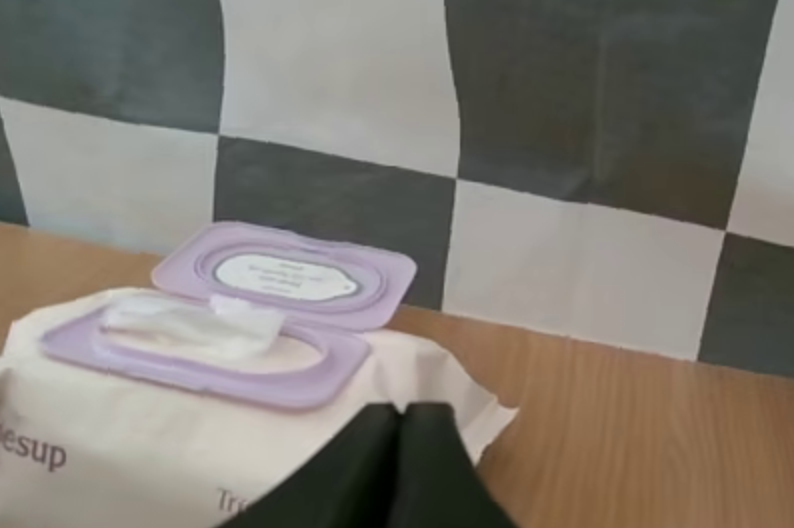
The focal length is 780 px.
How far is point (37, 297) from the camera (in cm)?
44.9
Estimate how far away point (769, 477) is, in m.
0.368
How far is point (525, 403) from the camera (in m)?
0.404
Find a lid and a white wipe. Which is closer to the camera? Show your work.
Lid: pixel (339, 285), depth ≈ 35.9 cm
White wipe: pixel (37, 465), depth ≈ 25.1 cm
Depths: 25.1 < 35.9
Answer: white wipe
